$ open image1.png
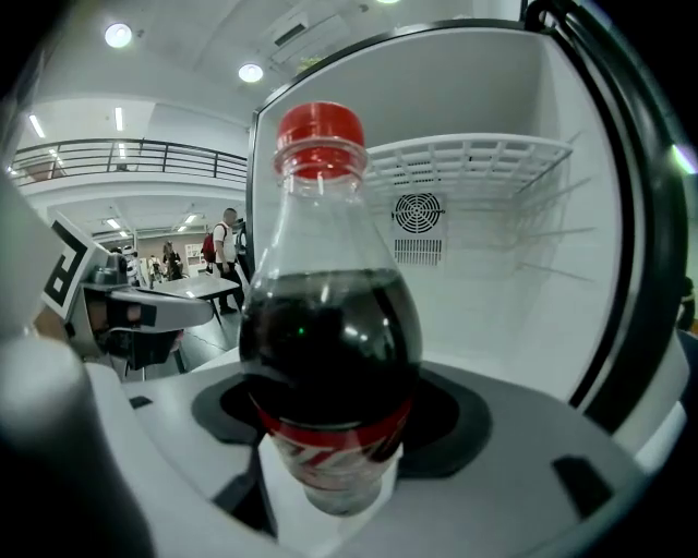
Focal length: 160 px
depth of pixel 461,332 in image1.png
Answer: 262 mm.
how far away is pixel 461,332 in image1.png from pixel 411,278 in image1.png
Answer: 144 mm.
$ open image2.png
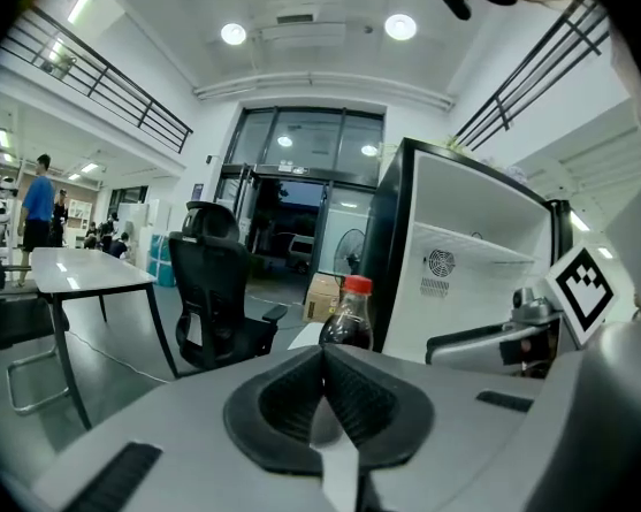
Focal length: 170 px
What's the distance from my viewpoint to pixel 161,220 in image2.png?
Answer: 3190 mm.
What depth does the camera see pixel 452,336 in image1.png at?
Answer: 272 mm.
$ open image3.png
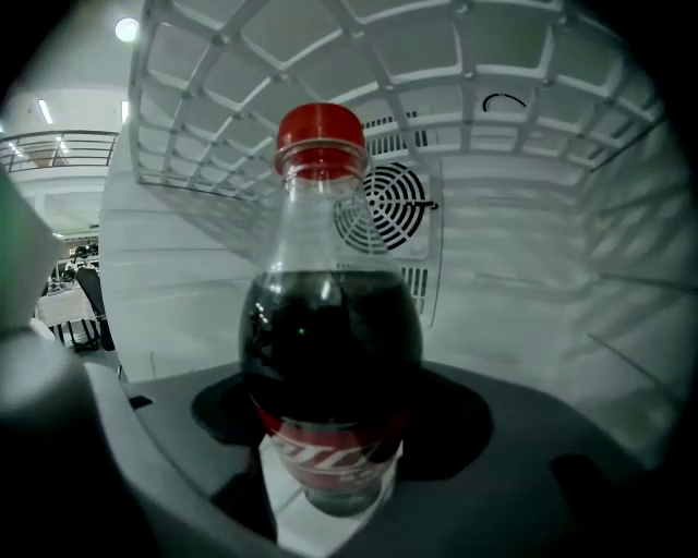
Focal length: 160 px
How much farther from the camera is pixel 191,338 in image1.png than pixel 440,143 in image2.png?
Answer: 1391 mm.
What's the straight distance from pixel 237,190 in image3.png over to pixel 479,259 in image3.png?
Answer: 249 mm.
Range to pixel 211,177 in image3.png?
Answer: 124 mm.
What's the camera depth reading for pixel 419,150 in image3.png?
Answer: 88 mm.
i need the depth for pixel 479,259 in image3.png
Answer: 98 mm.
